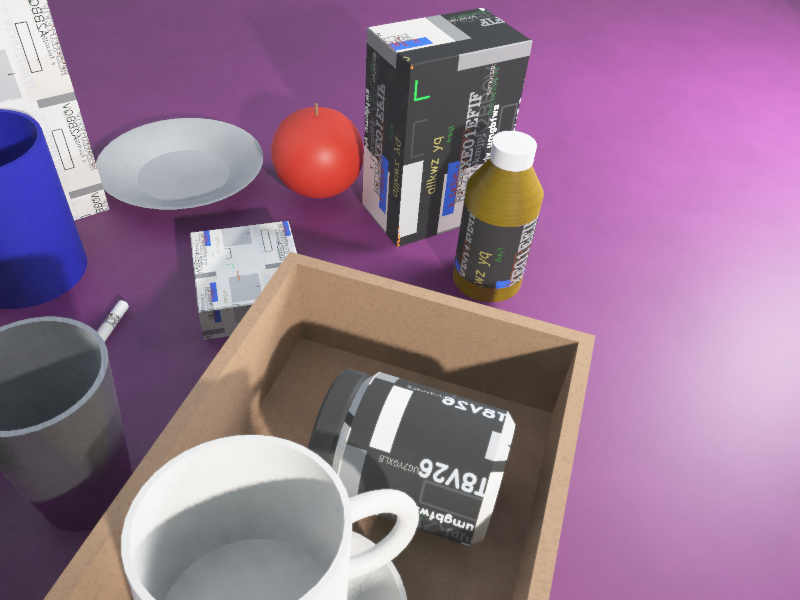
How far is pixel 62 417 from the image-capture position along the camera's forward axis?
0.997ft

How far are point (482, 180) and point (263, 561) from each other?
281 millimetres

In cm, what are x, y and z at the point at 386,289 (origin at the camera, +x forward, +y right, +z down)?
(42.6, -0.8, -0.7)

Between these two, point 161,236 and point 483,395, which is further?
point 161,236

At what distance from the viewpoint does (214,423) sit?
38.0 cm

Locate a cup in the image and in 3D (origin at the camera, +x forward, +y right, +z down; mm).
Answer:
(72, 444), at (320, -154, 68)

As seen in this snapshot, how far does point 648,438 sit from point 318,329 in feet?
0.766

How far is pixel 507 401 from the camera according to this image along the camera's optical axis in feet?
1.504

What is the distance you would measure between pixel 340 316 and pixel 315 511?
165mm

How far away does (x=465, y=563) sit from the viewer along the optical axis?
1.238 feet

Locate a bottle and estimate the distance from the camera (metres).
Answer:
[498,220], 0.474 metres

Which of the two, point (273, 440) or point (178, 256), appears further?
point (178, 256)

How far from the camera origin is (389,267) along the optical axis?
0.551m

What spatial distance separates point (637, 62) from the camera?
84.8 cm

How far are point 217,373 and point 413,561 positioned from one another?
150 millimetres

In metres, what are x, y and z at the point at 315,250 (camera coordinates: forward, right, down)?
(0.560, -0.070, -0.041)

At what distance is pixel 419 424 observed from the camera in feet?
1.151

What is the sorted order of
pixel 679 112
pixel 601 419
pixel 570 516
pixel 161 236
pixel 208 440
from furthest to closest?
pixel 679 112 → pixel 161 236 → pixel 601 419 → pixel 570 516 → pixel 208 440

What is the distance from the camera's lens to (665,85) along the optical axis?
2.650 feet
